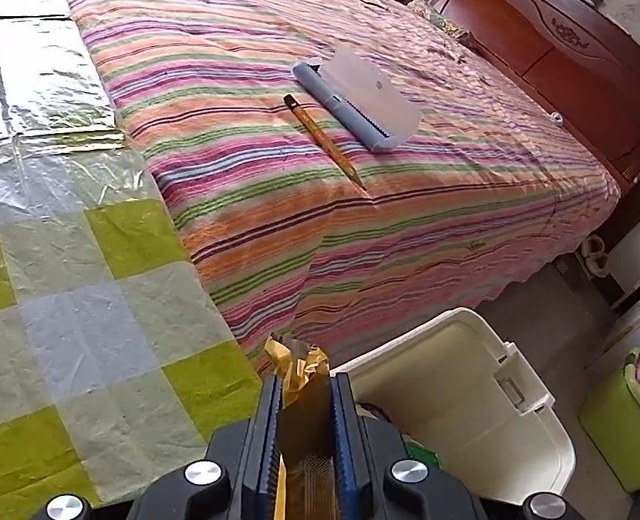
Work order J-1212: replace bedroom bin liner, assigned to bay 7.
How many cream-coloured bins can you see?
Just one.
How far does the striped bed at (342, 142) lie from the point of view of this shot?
I'd estimate 0.450 m.
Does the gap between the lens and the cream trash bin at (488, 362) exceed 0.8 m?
nope
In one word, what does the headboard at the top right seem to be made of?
Wood
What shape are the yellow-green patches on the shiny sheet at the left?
They are roughly square.
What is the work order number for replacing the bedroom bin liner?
J-1212
